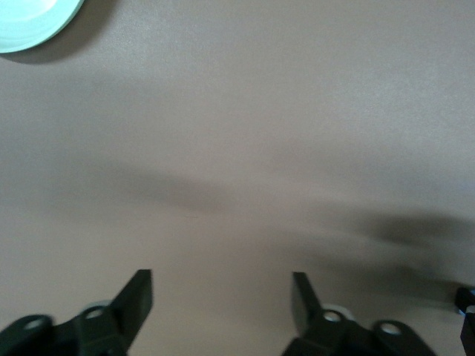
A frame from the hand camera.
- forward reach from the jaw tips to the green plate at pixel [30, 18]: 0.10 m
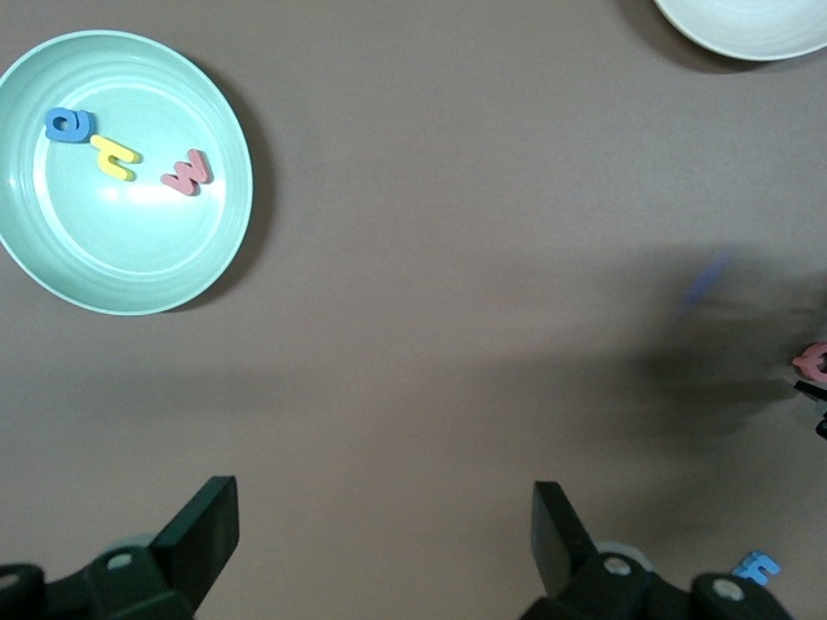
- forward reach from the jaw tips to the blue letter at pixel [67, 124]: 0.22 m
